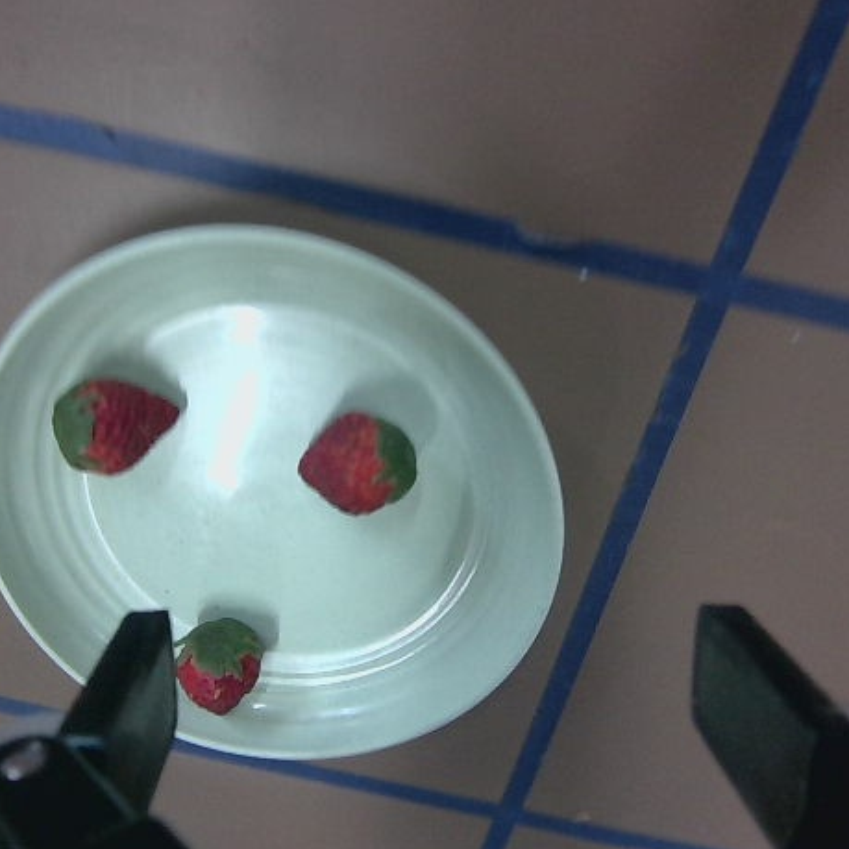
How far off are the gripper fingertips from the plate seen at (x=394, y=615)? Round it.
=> 16 cm
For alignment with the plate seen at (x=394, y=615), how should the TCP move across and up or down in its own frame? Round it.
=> left 1 cm; down 7 cm
